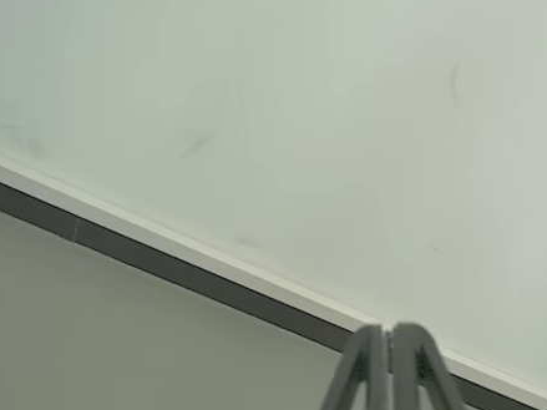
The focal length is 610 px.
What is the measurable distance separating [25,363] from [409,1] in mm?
505

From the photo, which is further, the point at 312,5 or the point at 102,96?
the point at 102,96

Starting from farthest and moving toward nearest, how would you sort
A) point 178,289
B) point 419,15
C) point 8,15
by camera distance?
point 178,289
point 8,15
point 419,15

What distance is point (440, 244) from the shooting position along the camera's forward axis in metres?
0.670

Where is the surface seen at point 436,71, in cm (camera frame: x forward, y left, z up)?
(58.3, -15.6, 12.7)

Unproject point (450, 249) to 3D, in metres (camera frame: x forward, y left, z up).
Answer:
(0.671, -0.200, -0.049)

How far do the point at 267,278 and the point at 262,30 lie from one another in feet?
0.938

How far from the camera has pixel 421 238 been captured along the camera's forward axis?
2.208 ft

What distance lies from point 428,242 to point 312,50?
240mm

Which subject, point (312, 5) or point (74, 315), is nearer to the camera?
point (312, 5)

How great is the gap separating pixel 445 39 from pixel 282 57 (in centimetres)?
15.6

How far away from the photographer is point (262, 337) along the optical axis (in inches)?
29.98

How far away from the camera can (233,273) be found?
2.450 ft

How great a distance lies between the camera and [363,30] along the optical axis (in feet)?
1.913

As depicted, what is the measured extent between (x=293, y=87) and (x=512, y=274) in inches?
12.63

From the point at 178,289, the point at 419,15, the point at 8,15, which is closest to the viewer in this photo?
the point at 419,15

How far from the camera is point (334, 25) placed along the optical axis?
588 mm

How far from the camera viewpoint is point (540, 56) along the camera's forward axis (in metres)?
0.552

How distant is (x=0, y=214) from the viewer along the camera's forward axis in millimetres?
779

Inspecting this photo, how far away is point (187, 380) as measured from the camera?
67.2 cm

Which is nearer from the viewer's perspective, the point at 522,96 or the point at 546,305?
the point at 522,96

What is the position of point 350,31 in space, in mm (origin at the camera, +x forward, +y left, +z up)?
(586, -73, 159)

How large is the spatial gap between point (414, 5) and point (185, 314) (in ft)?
1.427
